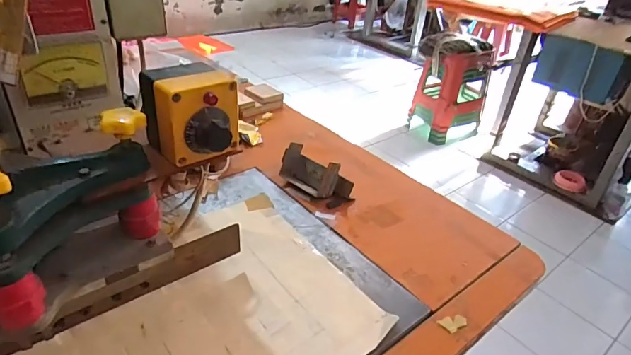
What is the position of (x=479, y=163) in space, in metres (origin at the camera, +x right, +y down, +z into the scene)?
(1.071, -0.094, 2.744)

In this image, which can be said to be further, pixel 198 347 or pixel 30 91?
pixel 30 91

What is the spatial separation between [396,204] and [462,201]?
6.673ft

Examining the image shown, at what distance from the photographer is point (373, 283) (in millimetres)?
549

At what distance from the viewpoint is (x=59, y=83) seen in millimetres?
551

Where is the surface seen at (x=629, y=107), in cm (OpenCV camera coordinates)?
(162.9, -36.5, 218.3)

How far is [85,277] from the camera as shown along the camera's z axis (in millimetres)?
380

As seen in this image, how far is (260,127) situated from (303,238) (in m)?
0.376

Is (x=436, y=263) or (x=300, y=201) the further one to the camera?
(x=300, y=201)

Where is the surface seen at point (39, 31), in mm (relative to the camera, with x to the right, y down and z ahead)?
(-337, -178, 515)

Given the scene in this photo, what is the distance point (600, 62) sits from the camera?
6.673 feet

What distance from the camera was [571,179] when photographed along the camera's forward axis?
2486 mm

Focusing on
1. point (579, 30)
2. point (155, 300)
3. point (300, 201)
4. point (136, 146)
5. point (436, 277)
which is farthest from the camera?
point (579, 30)

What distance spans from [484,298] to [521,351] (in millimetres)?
1123

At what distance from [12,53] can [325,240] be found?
0.445 metres

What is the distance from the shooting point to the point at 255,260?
56.4 cm

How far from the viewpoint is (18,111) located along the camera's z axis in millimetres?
535

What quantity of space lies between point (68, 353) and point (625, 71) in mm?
2520

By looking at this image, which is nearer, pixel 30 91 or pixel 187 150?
pixel 187 150

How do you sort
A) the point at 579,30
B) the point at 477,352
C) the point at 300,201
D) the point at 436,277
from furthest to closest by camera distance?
the point at 579,30 > the point at 477,352 > the point at 300,201 > the point at 436,277

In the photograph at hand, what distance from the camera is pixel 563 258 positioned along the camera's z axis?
2030mm

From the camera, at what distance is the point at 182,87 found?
0.370 metres

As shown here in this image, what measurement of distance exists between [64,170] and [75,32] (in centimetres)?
27.5
